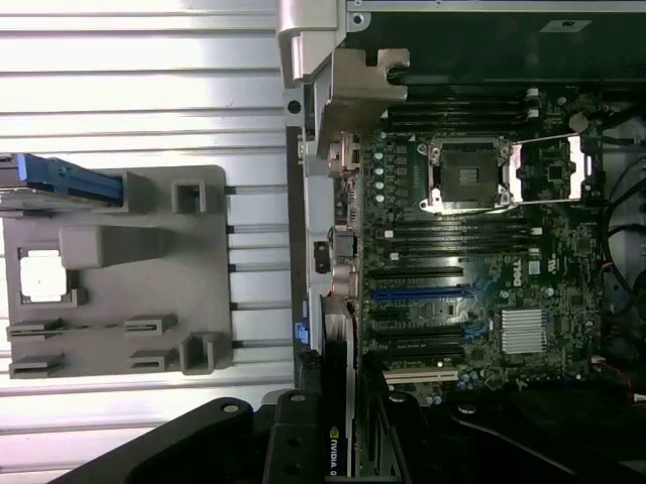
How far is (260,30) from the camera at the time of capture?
0.400 m

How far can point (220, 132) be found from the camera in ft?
1.329

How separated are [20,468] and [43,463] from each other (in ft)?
0.077

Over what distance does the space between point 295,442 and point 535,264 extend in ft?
1.282

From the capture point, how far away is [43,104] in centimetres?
39.8

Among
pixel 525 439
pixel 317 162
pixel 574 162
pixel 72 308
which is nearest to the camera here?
pixel 525 439

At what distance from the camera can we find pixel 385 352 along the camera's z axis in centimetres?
40.1

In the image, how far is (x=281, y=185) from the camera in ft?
1.342

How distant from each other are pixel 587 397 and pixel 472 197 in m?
0.218

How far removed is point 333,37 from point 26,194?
8.88 inches

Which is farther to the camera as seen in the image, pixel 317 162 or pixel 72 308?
pixel 72 308

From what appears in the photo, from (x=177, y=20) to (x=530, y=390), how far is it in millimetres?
513

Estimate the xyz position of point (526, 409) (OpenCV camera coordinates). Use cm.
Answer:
(18.0, 14.4, 34.7)

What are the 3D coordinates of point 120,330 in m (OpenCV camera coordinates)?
(-0.200, 0.083, 0.392)

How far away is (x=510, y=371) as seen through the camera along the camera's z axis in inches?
16.06

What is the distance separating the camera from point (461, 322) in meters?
0.402

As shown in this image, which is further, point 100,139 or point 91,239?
point 100,139

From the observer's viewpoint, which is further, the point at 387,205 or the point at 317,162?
the point at 387,205

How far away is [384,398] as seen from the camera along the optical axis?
10.8cm

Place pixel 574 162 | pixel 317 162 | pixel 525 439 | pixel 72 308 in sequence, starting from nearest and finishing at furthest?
pixel 525 439 < pixel 317 162 < pixel 574 162 < pixel 72 308

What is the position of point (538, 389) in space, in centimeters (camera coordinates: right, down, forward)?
(21.6, 14.3, 39.4)

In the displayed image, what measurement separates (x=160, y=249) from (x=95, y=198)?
8.7cm

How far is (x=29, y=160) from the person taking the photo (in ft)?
0.785
